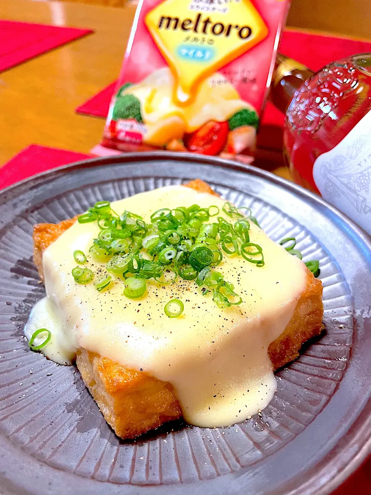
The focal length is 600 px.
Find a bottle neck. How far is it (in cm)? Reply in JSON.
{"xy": [287, 81], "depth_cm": 37.6}
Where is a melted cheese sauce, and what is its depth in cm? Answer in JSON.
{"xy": [181, 342], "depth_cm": 24.5}
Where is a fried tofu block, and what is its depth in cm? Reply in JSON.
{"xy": [150, 393], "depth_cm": 24.5}
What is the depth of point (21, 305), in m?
0.286
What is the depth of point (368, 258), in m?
0.288
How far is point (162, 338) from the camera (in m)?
0.245
